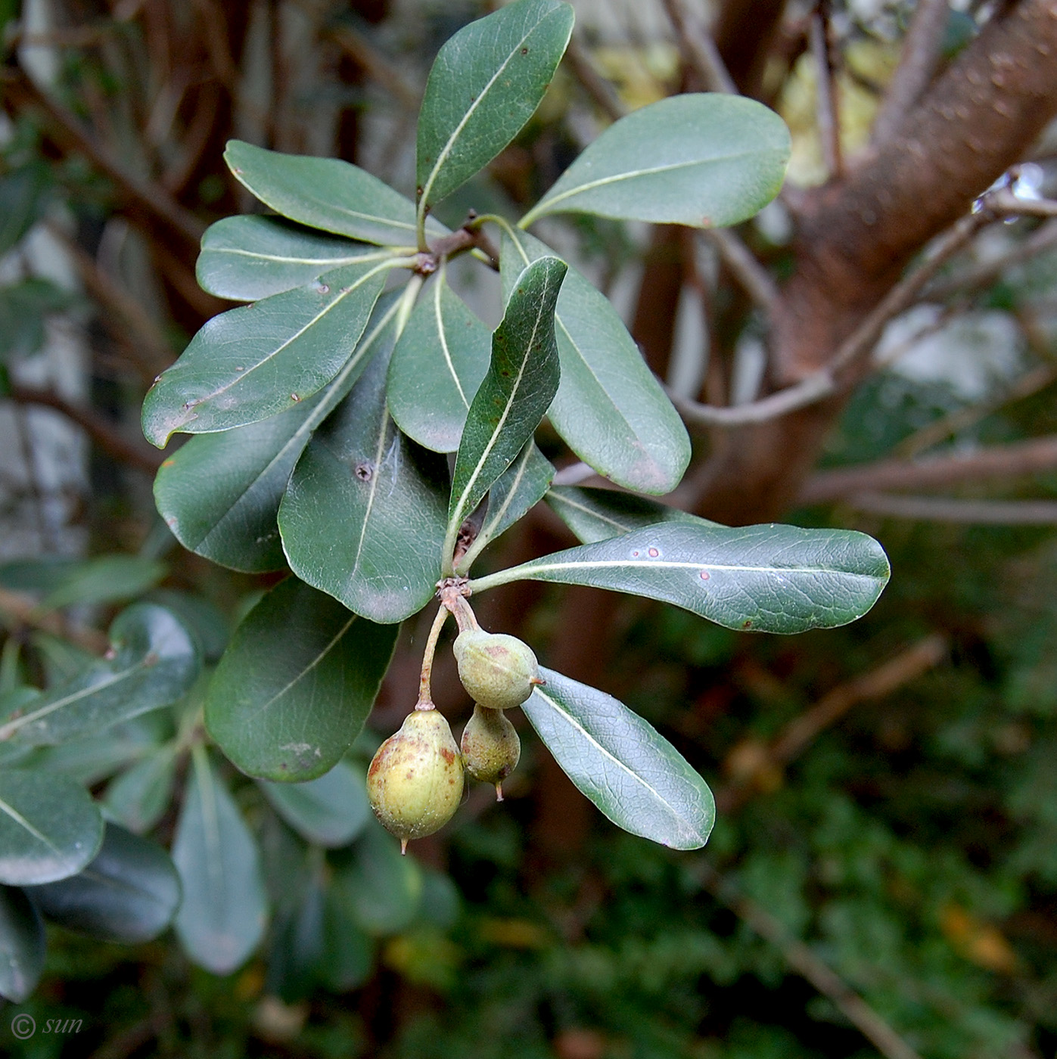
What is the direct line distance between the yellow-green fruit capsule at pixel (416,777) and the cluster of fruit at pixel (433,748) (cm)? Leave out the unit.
0.5
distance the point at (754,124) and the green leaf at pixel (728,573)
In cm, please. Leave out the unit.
8.2
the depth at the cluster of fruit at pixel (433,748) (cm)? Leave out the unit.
18.1
